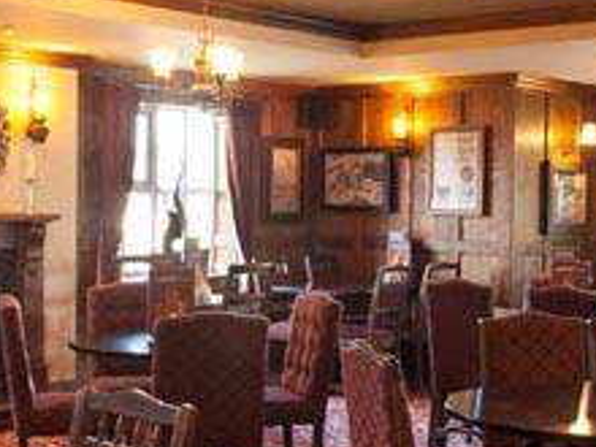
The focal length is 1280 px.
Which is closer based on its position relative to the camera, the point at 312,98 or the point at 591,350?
the point at 591,350

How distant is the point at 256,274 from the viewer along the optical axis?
850 centimetres

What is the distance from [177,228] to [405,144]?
86.2 inches

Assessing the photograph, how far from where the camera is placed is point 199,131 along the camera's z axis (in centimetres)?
1021

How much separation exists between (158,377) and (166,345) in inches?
5.5

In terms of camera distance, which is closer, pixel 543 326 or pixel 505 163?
pixel 543 326

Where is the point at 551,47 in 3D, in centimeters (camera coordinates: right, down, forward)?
(161, -112, 842)

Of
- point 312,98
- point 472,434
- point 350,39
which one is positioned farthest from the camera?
point 312,98

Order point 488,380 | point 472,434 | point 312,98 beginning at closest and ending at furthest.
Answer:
point 488,380, point 472,434, point 312,98

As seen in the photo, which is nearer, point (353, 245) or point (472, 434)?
point (472, 434)

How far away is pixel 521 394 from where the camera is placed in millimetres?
4553

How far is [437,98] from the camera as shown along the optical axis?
10442 mm

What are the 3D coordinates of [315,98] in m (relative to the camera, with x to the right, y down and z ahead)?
(0.14, -1.03, 10.79)

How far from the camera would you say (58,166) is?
8676mm

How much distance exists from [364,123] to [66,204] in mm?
3055

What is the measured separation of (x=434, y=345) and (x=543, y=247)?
3.89 meters

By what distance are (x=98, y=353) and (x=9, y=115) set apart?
9.63 ft

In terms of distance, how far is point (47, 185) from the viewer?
8601mm

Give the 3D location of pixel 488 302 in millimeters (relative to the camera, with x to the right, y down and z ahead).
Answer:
(1047, 436, 7116)

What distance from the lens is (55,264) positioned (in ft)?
28.6

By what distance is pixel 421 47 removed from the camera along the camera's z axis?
344 inches

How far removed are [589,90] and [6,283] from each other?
5373 mm

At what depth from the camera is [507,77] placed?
1003 cm
